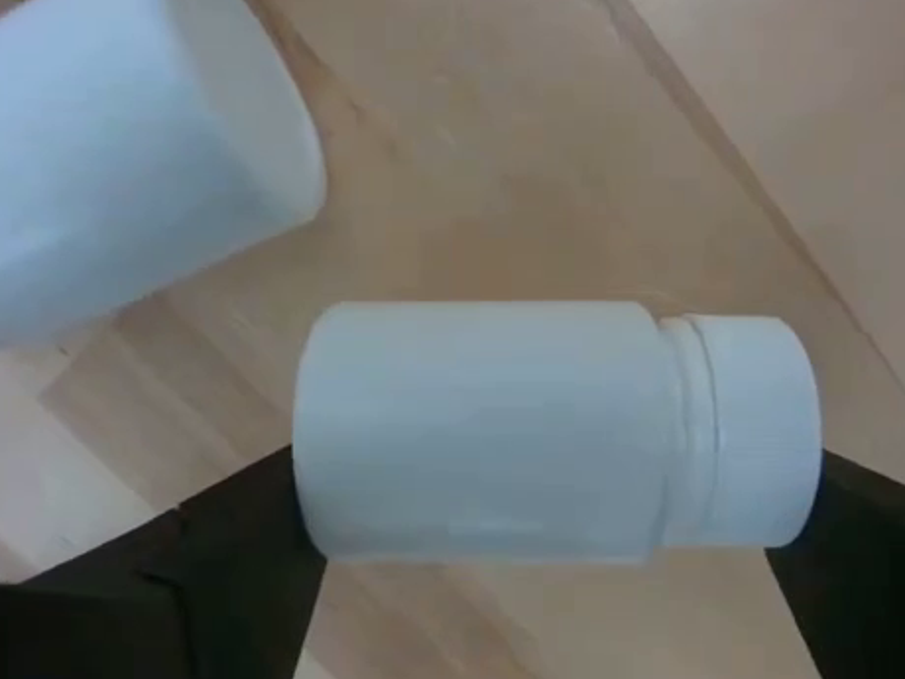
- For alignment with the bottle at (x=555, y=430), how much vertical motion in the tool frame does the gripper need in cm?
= 1.7 up
